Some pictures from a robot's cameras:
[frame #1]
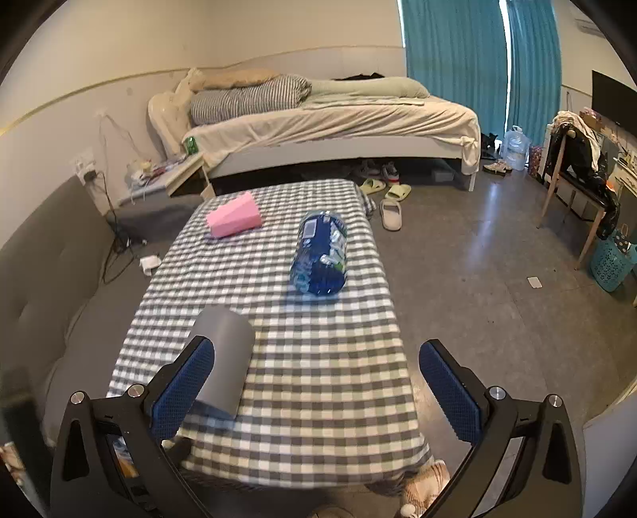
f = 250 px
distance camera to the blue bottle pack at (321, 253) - 10.9 inches
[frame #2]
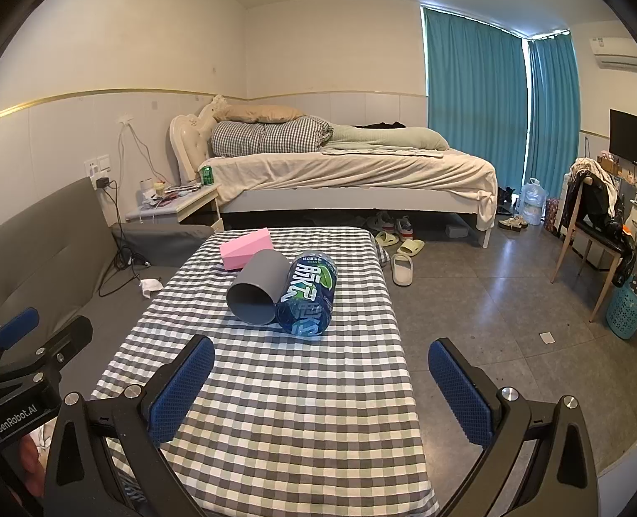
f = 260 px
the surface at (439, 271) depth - 52.0 inches
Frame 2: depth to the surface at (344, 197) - 58.6 inches
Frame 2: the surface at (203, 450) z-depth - 6.8 inches
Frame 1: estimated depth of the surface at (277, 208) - 19.6 inches
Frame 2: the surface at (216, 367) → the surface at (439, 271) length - 52.0 inches
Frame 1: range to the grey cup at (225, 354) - 8.1 inches
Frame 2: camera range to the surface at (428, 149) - 70.3 inches
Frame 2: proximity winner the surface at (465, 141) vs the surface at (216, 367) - the surface at (216, 367)
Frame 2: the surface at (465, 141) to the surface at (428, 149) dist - 50.7 inches
